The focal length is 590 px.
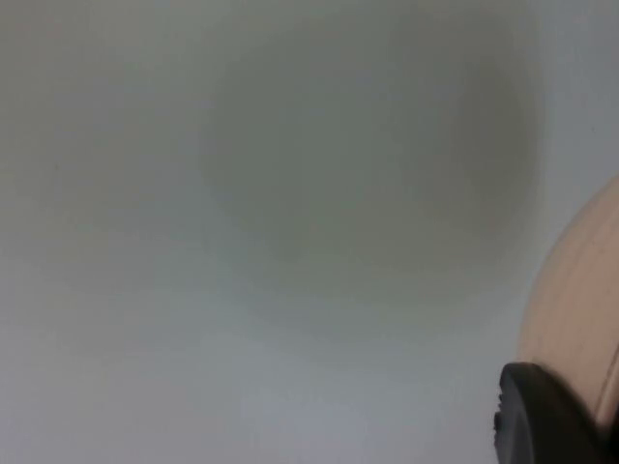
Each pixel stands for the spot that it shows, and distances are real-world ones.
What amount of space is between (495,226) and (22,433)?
0.658 feet

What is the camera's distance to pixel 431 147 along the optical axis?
0.806ft

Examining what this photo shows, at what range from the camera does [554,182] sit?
267 mm

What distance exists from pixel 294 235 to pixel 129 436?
0.096 meters

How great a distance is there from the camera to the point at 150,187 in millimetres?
212

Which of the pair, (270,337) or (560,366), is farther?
(270,337)

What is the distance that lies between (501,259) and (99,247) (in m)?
0.166

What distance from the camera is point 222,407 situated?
229mm

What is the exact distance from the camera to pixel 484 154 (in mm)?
254

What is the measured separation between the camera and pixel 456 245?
25.2 cm

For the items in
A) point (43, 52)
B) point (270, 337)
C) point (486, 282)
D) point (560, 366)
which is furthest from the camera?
point (486, 282)

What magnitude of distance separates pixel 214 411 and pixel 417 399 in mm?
87

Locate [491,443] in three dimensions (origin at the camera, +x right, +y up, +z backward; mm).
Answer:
(81, -91, -270)

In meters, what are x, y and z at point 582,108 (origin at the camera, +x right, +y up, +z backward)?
(0.120, 0.060, -0.268)

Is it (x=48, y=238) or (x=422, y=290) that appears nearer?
(x=48, y=238)

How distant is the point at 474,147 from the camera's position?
252 millimetres

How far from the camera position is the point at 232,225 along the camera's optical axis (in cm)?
22.3

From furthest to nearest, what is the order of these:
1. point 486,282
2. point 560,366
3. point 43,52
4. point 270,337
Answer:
point 486,282 > point 270,337 > point 43,52 > point 560,366

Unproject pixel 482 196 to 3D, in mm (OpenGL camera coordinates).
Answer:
(72, 20, -255)

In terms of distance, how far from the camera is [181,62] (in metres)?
0.211

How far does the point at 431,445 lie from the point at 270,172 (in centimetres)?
13.8

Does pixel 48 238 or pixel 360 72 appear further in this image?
pixel 360 72
